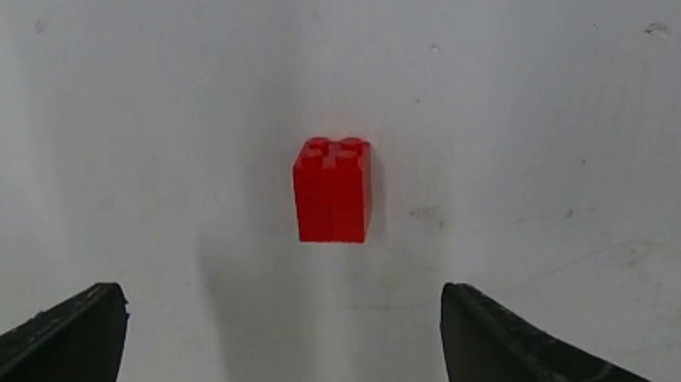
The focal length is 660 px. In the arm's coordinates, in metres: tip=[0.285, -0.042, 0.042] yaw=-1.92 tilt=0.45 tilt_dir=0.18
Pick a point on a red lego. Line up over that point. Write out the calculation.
Red lego: pixel (329, 171)
Where the gripper would land: (308, 235)
Offset right in the image ≈ 0.009 m
Offset up in the image ≈ 0.026 m
Image right, in the arm's axes = (cos(yaw), sin(yaw)) = (cos(-1.92), sin(-1.92)) = (-0.342, -0.940)
Image up, in the arm's axes = (-sin(yaw), cos(yaw)) = (0.940, -0.342)
Move = offset right × image right + offset up × image up = 0.009 × (-0.342, -0.940) + 0.026 × (0.940, -0.342) = (0.021, -0.017) m
Target = tip + move = (0.285, -0.042) + (0.021, -0.017) = (0.306, -0.059) m
Length of the move = √(0.021² + (-0.017)²) = 0.027 m
Lined up before moving (within 0.02 m)? 0.027 ≥ 0.02, so no
